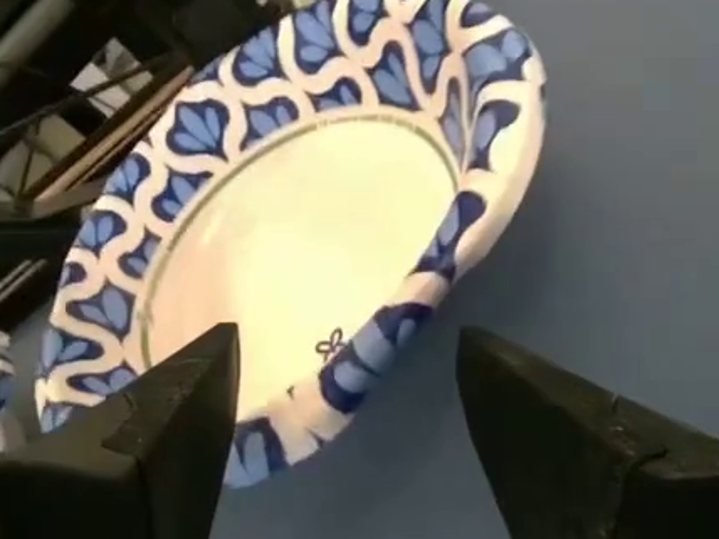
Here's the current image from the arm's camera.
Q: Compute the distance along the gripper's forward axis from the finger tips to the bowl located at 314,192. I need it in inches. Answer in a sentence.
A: Ignoring sideways offset, the bowl located at 314,192 is ahead of the fingertips along the gripper's axis by 4 in.
